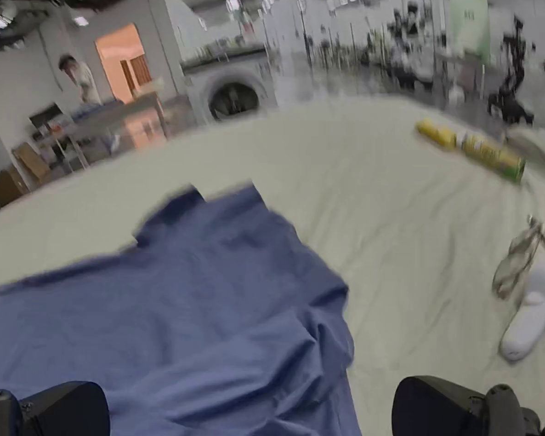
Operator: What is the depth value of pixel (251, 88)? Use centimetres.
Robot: 171.6
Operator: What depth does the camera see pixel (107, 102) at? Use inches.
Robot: 59.8
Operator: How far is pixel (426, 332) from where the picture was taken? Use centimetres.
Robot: 21.2
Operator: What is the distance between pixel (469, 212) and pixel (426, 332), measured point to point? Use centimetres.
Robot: 23.8
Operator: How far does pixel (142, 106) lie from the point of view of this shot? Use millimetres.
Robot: 1514
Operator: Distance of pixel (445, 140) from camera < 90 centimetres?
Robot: Yep.
